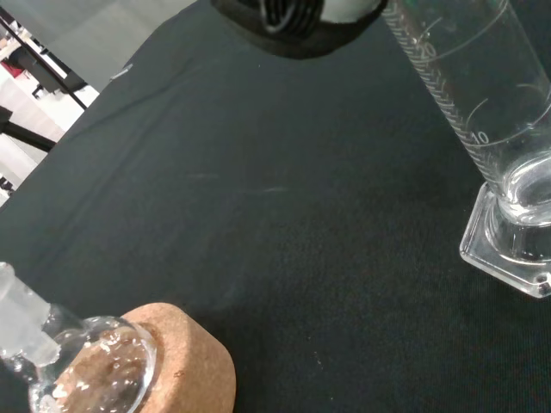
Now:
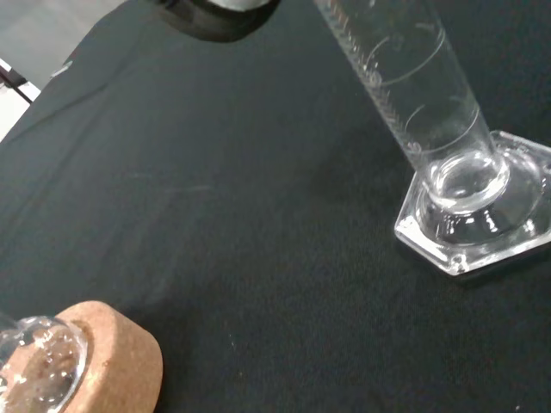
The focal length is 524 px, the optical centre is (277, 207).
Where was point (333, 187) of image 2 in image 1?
[435, 191]
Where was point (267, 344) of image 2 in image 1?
[363, 366]
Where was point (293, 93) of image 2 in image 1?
[378, 91]
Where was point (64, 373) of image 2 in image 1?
[127, 382]
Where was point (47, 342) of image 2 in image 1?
[113, 345]
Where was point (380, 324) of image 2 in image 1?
[513, 353]
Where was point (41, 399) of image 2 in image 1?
[102, 409]
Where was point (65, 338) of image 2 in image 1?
[134, 342]
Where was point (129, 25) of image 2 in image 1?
[192, 30]
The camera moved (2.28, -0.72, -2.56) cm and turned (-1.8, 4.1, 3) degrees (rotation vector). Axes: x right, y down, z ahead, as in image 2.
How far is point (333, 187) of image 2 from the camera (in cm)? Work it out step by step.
Same point in image 1: (435, 191)
Lens distortion: small
With the camera's turn undone = (435, 191) rotated by (1.8, -4.1, -3) degrees = (394, 168)
Shift in x = 394 - 333 = 61 px
Pixels from centre = 394 - 277 = 117 px
Depth = (focal length * move right - pixels from centre * move ahead) / shift = (524 * 2.28 - 117 * (-2.56)) / 61 = (1194.72 - (-299.52)) / 61 = 1494.24 / 61 = 24.5 cm
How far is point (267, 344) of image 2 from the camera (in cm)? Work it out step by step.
Same point in image 1: (363, 366)
Lens distortion: small
With the camera's turn undone = (363, 366) rotated by (1.8, -4.1, -3) degrees = (332, 343)
Shift in x = 332 - 267 = 65 px
Pixels from centre = 332 - 277 = 55 px
Depth = (focal length * move right - pixels from centre * move ahead) / shift = (524 * 2.28 - 55 * (-2.56)) / 65 = (1194.72 - (-140.8)) / 65 = 1335.52 / 65 = 20.5 cm
